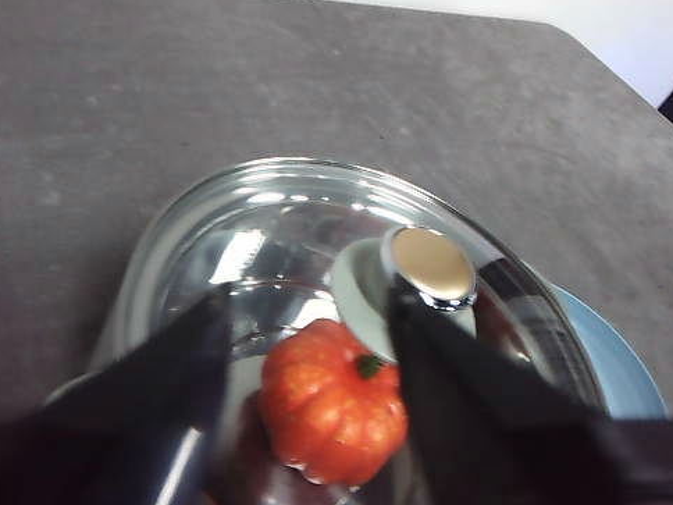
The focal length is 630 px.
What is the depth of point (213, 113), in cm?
62.0
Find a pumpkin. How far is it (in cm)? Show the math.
Location: (334, 415)
Opposite edges: (267, 356), (390, 455)
Size in the image = √((390 − 267)² + (455 − 356)²) = 158 px
Actual size ≈ 7.7 cm
Distance = focal length × actual size / size in the image = 630 × 7.7 / 158 = 30.7 cm
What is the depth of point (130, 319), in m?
0.262
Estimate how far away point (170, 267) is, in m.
0.306
